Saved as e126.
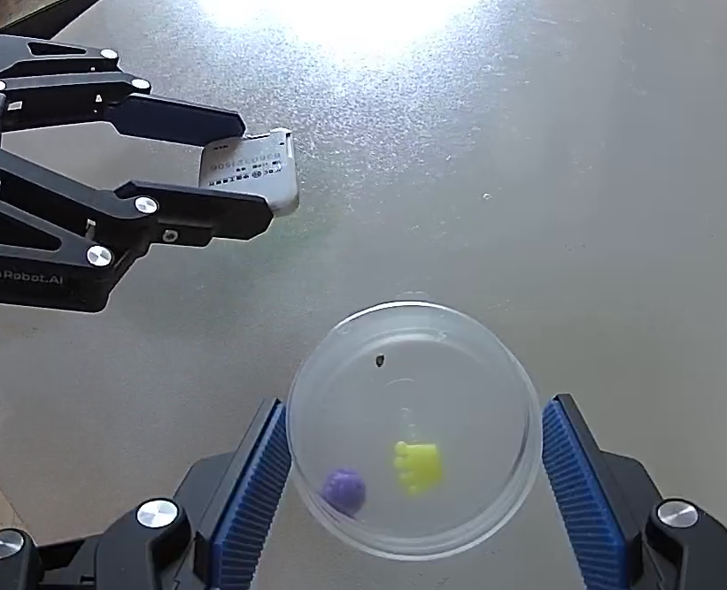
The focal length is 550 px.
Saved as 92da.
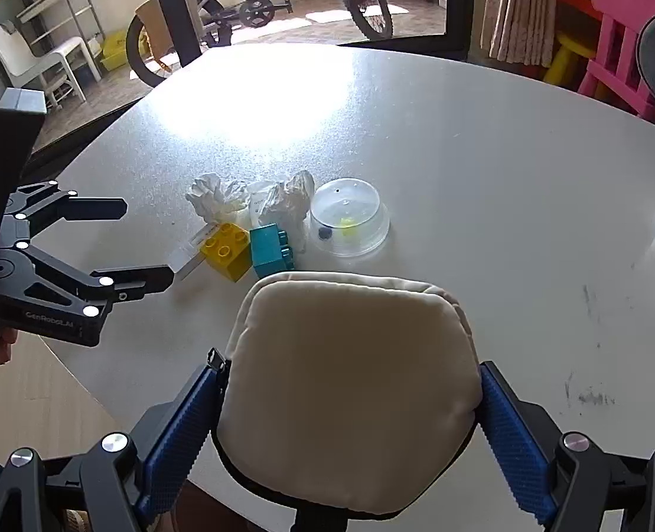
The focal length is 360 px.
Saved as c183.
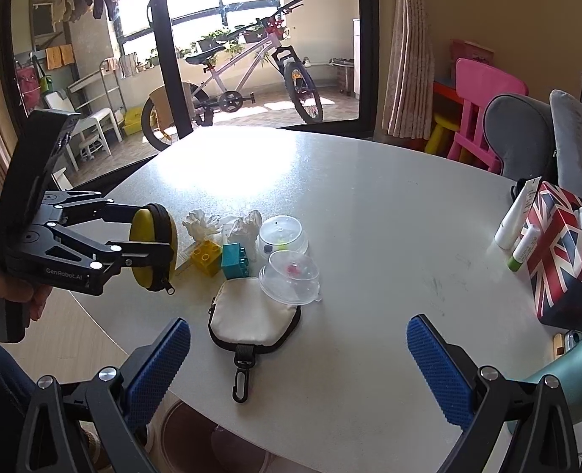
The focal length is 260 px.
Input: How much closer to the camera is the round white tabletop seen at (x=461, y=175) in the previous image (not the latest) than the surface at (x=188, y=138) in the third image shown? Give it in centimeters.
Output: 34.5 cm
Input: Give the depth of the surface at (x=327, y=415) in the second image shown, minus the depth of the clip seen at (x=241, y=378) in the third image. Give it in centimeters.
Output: -9.8 cm
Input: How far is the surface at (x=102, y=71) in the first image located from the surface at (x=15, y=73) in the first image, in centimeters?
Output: Approx. 4.1 cm
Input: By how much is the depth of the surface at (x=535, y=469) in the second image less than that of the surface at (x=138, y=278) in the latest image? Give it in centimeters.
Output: 13.4 cm
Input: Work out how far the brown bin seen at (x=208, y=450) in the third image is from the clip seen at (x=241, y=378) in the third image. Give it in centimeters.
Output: Approx. 47.6 cm
